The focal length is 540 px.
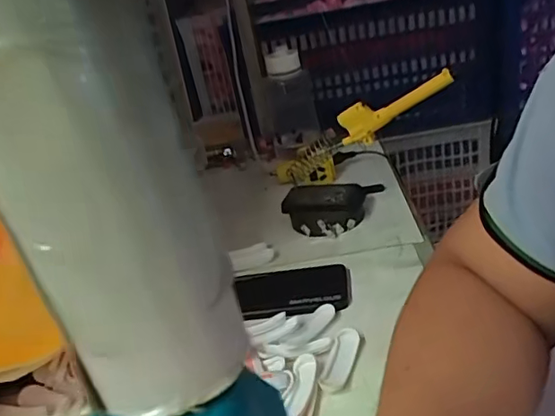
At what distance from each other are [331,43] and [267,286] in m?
1.042

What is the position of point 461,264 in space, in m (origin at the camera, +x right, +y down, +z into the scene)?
(0.122, 0.038, 0.357)

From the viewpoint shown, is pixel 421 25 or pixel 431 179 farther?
pixel 431 179

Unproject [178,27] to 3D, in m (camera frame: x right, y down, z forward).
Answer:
(-0.311, -0.570, 1.694)

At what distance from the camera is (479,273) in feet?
1.128

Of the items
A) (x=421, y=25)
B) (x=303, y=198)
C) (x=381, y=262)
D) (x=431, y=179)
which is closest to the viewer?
(x=381, y=262)

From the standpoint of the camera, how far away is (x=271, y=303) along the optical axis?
1.840 feet

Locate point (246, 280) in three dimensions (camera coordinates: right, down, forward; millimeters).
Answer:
(-36, 82, 612)

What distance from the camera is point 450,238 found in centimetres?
37.3

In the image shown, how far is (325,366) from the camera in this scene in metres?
0.476

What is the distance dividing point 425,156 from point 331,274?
3.725 ft

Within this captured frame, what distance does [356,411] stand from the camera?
1.412 ft

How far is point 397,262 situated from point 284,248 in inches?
5.61

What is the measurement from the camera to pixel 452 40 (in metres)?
1.494

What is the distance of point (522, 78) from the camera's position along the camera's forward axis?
1609mm

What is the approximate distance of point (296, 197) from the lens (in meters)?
0.709

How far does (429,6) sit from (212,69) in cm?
75.3

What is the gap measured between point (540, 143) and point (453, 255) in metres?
0.103

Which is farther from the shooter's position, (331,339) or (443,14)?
(443,14)

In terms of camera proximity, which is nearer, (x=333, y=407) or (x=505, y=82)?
(x=333, y=407)

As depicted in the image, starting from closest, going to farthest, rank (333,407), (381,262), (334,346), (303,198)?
(333,407) → (334,346) → (381,262) → (303,198)

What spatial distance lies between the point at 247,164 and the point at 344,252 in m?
0.369

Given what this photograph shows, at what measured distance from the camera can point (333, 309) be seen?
1.762 feet
